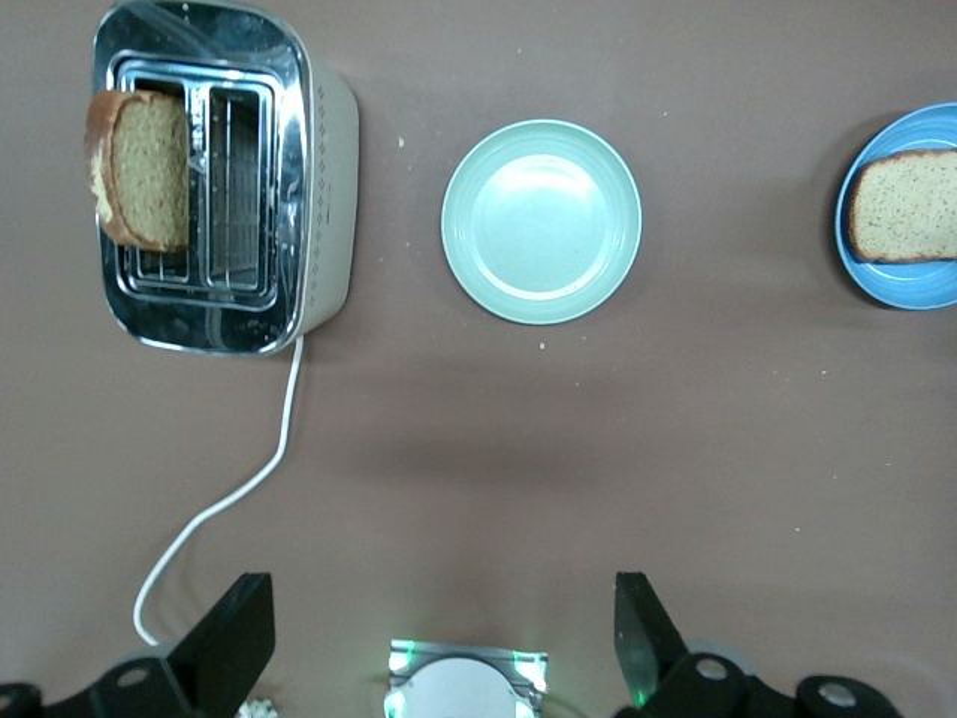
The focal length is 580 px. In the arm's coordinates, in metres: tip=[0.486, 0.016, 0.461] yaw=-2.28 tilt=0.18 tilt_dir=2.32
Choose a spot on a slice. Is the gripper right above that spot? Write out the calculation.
Slice: pixel (138, 150)
Spot straight below the gripper: (481, 308)
Gap right in the image ~ -0.222 m
Gap up in the image ~ 0.147 m
Image right, in the arm's axes = (cos(yaw), sin(yaw)) = (cos(-2.28), sin(-2.28)) = (-0.651, -0.759)
Image up, in the arm's axes = (-sin(yaw), cos(yaw)) = (0.759, -0.651)
Move = gap right * image right + gap up * image up = -0.222 * (-0.651, -0.759) + 0.147 * (0.759, -0.651) = (0.256, 0.073) m
New position = tip + move = (0.486, 0.016) + (0.256, 0.073) = (0.742, 0.089) m
Length of the move = sqrt(0.256**2 + 0.073**2) = 0.266 m
Lined up (within 0.02 m)? 0.266 >= 0.02, so no
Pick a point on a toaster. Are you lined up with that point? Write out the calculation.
Toaster: pixel (260, 277)
Spot straight below the gripper: (481, 308)
Gap right in the image ~ -0.159 m
Gap up in the image ~ 0.057 m
Image right, in the arm's axes = (cos(yaw), sin(yaw)) = (cos(-2.28), sin(-2.28)) = (-0.651, -0.759)
Image up, in the arm's axes = (-sin(yaw), cos(yaw)) = (0.759, -0.651)
Move = gap right * image right + gap up * image up = -0.159 * (-0.651, -0.759) + 0.057 * (0.759, -0.651) = (0.147, 0.084) m
New position = tip + move = (0.486, 0.016) + (0.147, 0.084) = (0.633, 0.100) m
Length of the move = sqrt(0.147**2 + 0.084**2) = 0.169 m
Lined up (within 0.02 m)? 0.169 >= 0.02, so no
